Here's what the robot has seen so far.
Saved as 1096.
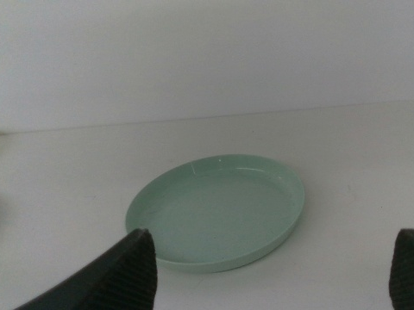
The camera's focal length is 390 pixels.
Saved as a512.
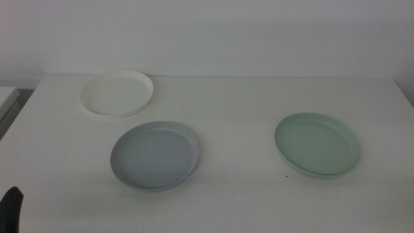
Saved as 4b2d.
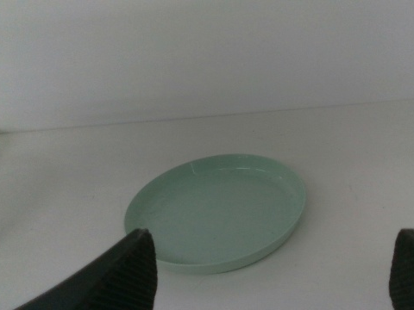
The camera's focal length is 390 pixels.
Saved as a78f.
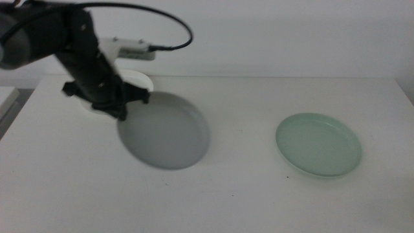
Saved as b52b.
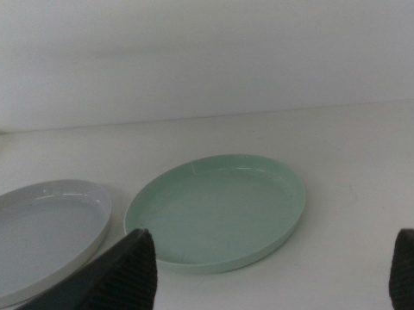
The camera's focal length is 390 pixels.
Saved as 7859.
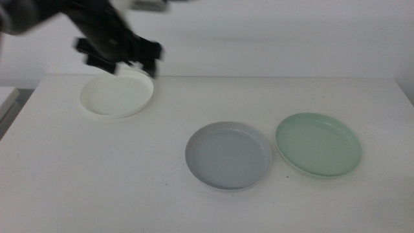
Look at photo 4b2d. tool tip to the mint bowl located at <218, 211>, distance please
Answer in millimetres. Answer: The gap is 292 millimeters.
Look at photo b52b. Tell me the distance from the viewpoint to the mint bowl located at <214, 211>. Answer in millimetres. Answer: Roughly 409 millimeters from the viewpoint.
